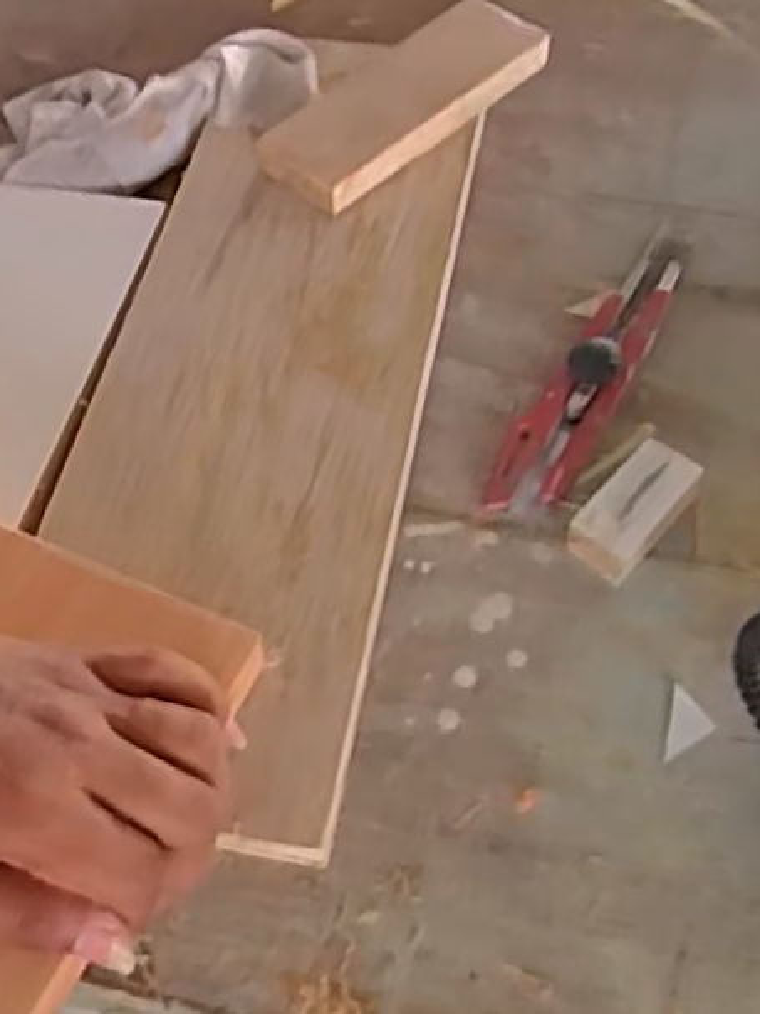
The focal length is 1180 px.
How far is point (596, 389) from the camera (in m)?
0.48
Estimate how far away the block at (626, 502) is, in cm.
45.5
